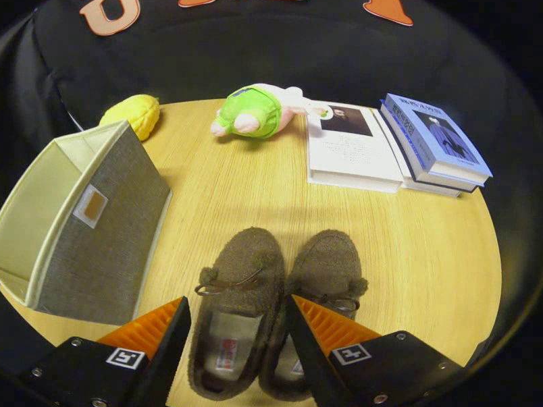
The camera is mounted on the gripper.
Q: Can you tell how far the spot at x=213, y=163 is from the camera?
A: 40.5 cm
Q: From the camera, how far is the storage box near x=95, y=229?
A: 17.1 cm
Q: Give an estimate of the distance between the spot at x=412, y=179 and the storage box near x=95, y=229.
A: 46.1 cm
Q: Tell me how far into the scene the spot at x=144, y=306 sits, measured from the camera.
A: 23.7 cm
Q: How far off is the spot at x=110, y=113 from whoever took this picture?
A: 37.6 cm
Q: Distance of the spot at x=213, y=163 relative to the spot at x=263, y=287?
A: 29.8 cm
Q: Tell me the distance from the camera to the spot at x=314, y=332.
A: 9.4 cm
